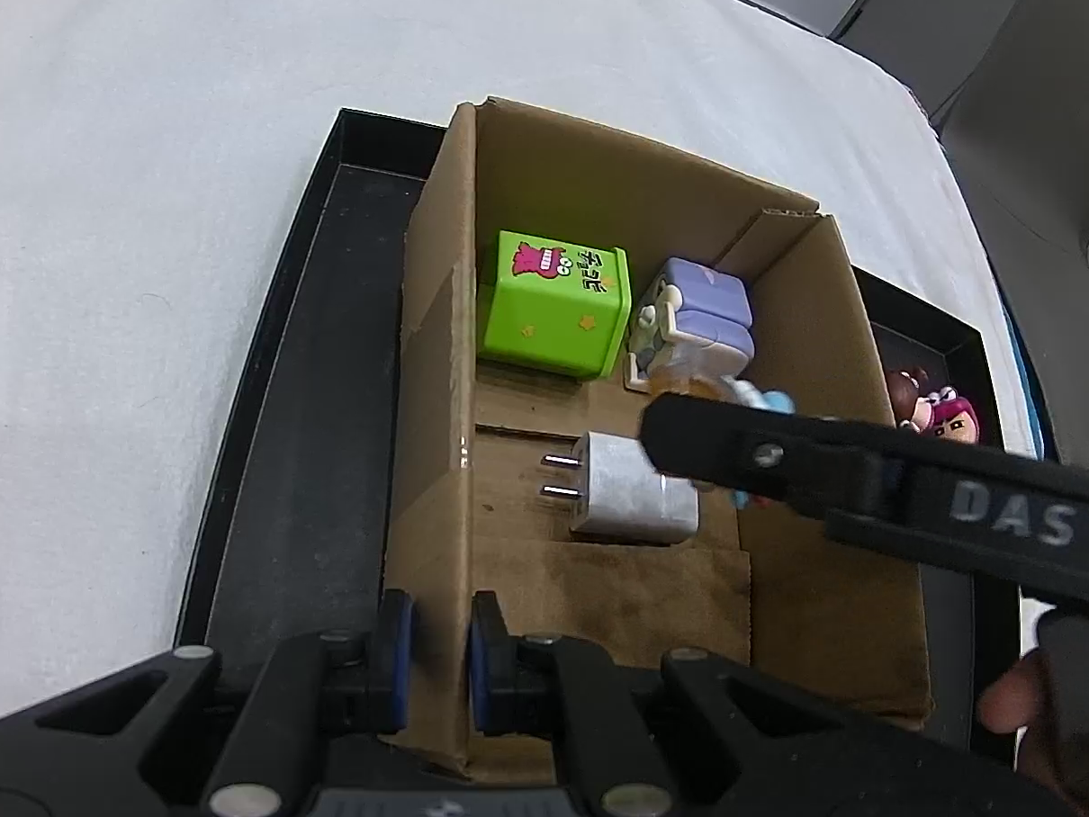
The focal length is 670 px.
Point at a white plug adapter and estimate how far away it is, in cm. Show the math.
Position in the image: (630, 490)
Edges: (617, 543), (624, 437)
Size in pixels = sqrt((624 - 617)**2 + (543 - 437)**2) = 106 px
Real size ~ 4.0 cm
Distance from the camera = focal length * real size / size in pixels = 670 * 4.0 / 106 = 25.3 cm
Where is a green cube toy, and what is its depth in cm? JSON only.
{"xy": [554, 300], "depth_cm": 23.1}
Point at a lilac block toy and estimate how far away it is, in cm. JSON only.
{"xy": [703, 315], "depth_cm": 25.2}
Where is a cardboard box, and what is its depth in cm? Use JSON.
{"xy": [440, 422], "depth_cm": 16.0}
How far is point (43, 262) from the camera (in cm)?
25.5
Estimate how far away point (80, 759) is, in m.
0.061
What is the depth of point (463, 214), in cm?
17.2
